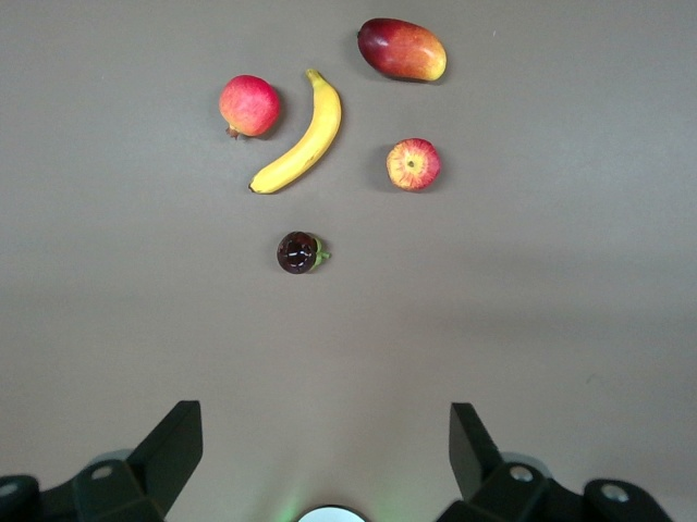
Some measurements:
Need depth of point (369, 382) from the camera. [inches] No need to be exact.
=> 27in, roughly.
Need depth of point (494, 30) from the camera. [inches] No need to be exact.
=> 23in, roughly.
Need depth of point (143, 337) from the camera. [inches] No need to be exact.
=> 27in, roughly.
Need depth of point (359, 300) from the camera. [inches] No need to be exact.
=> 26in, roughly.
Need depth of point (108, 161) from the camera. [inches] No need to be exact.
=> 26in, roughly.
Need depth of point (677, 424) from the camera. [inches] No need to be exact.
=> 25in, roughly.
